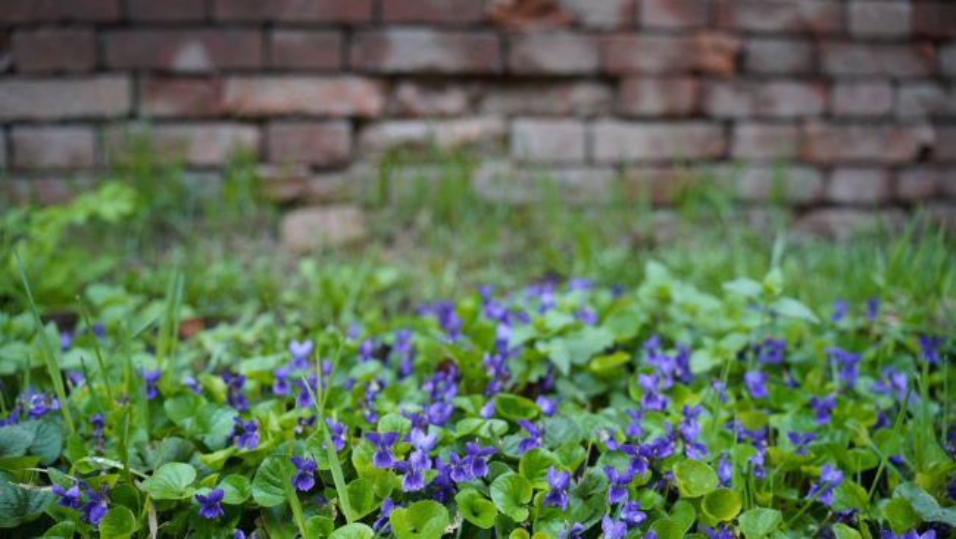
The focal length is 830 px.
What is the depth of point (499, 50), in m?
1.228
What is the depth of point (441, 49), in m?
1.211
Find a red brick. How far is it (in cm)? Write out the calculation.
Pixel: (303, 96)
Edge pixels: (224, 94), (384, 97)
Apparent size = sqrt((384 - 224)**2 + (97 - 94)**2) = 160 px
True size ~ 23.1 cm
Depth = focal length * true size / apparent size = 830 * 23.1 / 160 = 119.8 cm
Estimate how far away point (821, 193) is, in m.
1.336
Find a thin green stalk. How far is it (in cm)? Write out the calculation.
Pixel: (47, 352)
Edge pixels: (15, 249), (74, 433)
Apparent size = sqrt((74 - 15)**2 + (433 - 249)**2) = 193 px
True size ~ 14.6 cm
Depth = focal length * true size / apparent size = 830 * 14.6 / 193 = 62.8 cm
